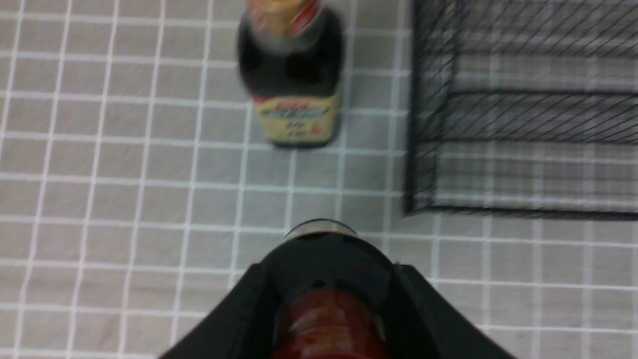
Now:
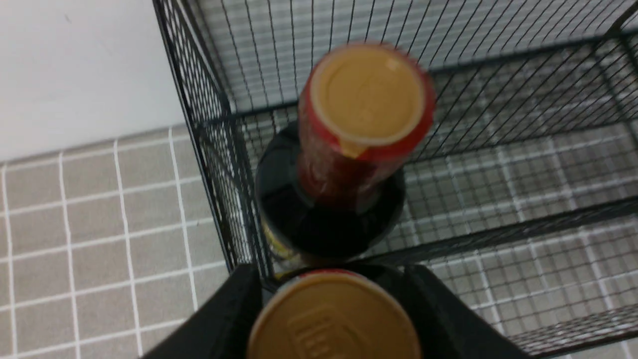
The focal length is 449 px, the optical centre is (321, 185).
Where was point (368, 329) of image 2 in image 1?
moved
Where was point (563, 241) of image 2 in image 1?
out of view
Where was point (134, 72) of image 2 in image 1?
out of view
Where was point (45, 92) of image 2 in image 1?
out of view
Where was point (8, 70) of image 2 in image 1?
out of view
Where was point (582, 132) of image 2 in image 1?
out of view
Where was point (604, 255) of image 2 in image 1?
out of view
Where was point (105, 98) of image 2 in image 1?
out of view
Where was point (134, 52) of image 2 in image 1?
out of view
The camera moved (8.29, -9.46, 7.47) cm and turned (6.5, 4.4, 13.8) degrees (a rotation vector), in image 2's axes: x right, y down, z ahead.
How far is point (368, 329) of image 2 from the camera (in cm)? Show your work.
In image 1: it moved, so can't triangulate
Depth by eye ≈ 8.9 cm
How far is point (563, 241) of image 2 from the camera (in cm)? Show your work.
In image 1: out of view, so can't triangulate
Depth by eye ≈ 39.8 cm
